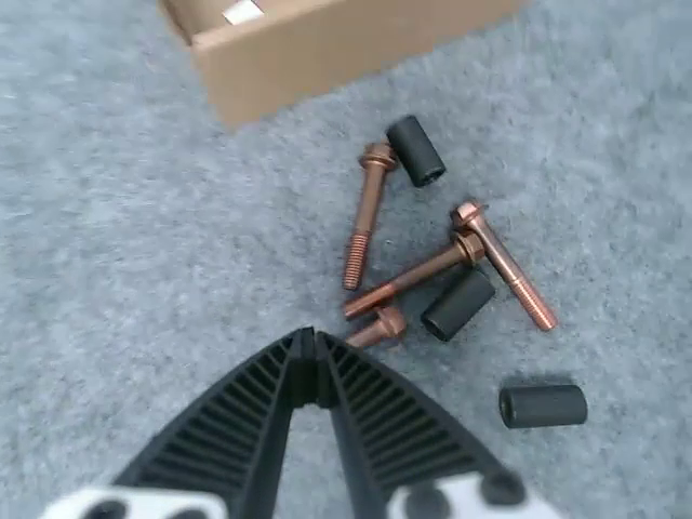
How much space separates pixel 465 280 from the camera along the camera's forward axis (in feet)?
0.762

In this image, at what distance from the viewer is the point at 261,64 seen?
0.738 ft

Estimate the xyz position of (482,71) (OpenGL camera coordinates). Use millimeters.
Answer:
(78, 106, -277)

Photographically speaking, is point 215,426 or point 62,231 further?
point 62,231

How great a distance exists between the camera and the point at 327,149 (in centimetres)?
26.2

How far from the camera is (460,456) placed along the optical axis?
3.22 inches

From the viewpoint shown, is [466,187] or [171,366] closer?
[171,366]

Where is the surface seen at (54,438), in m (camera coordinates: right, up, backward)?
(-0.132, -0.081, -0.222)

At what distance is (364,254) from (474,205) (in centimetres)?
5.8

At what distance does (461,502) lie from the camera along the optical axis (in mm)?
72

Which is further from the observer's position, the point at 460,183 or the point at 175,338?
the point at 460,183

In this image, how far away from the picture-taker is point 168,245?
0.245 m

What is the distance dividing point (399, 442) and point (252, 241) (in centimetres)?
17.6

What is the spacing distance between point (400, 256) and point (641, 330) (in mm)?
125

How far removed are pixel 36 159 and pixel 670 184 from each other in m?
0.336

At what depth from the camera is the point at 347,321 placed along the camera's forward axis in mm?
239

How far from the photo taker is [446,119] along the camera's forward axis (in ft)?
0.881
